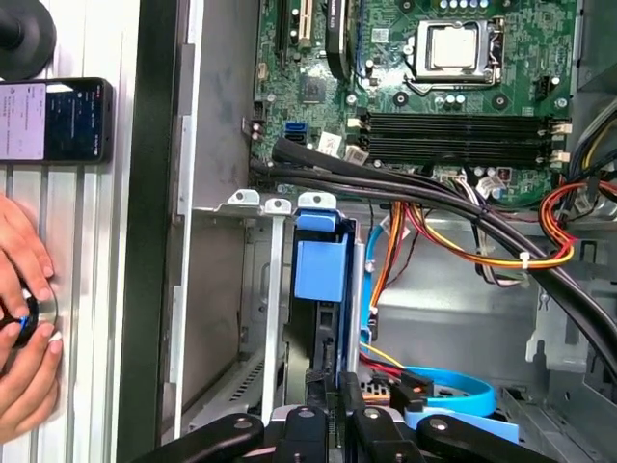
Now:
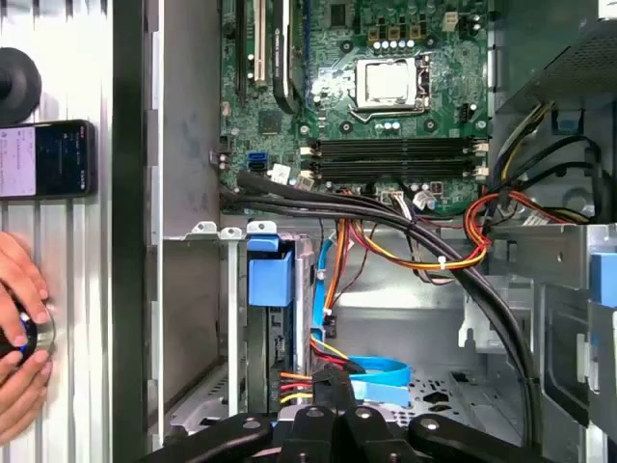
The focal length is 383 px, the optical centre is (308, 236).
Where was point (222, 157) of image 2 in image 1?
[255, 126]
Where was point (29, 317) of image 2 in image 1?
[30, 294]
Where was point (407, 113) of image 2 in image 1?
[473, 85]
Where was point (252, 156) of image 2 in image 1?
[289, 127]
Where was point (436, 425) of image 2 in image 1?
on the gripper
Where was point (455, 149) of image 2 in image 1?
[528, 130]
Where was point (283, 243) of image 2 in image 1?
[341, 223]
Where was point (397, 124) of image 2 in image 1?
[462, 98]
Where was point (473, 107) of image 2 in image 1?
[556, 81]
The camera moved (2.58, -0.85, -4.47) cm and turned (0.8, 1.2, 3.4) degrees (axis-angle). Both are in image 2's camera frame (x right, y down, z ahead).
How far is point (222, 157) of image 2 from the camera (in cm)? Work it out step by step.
Match in image 1: (255, 126)
Lens distortion: small
Corrected for the turn = (255, 126) rotated by (-0.8, -1.2, -3.4) degrees = (241, 135)
Disparity in y = 135 - 157 = -22 px
Pixels from centre = 135 - 236 = -101 px
Depth = (focal length × move down - pixels from centre × move ahead) / disparity = (383 × (-0.85) - (-101) × (-4.47)) / (-22) = (-325.55 - 451.47) / (-22) = -777.02 / (-22) = 35.3 cm
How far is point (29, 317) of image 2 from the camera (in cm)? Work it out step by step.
Match in image 1: (30, 294)
Lens distortion: small
Corrected for the turn = (30, 294) rotated by (-0.8, -1.2, -3.4) degrees = (21, 317)
Disparity in x = 21 - 29 = -8 px, too small to triangulate
Depth by eye ≈ 39.1 cm
